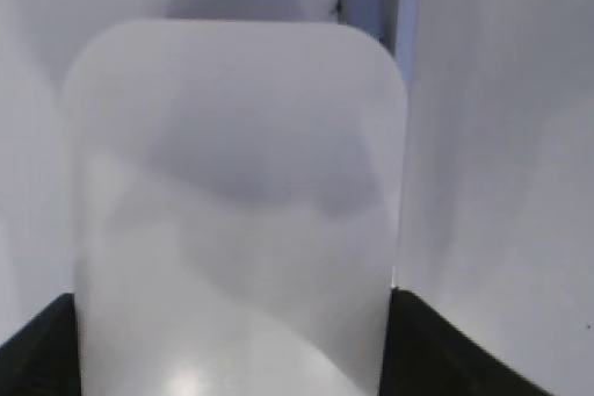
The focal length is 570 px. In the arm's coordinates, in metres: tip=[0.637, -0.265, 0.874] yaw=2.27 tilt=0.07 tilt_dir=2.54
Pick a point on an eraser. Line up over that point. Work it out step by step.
Eraser: at (233, 217)
Going straight down, the gripper lands at: (232, 327)
Error right in the image ≈ 0.000 m
Error up in the image ≈ 0.028 m
Image right, in the arm's axes = (cos(yaw), sin(yaw)) = (cos(2.27), sin(2.27)) = (-0.644, 0.765)
Image up, in the arm's axes = (-sin(yaw), cos(yaw)) = (-0.765, -0.644)
Move = error right × image right + error up × image up = 0.000 × (-0.644, 0.765) + 0.028 × (-0.765, -0.644) = (-0.021, -0.018) m
Target = tip + move = (0.637, -0.265) + (-0.021, -0.018) = (0.616, -0.283) m
Length of the move = √((-0.021)² + (-0.018)²) = 0.028 m
Lined up already (within 0.02 m)? 0.028 ≥ 0.02, so no
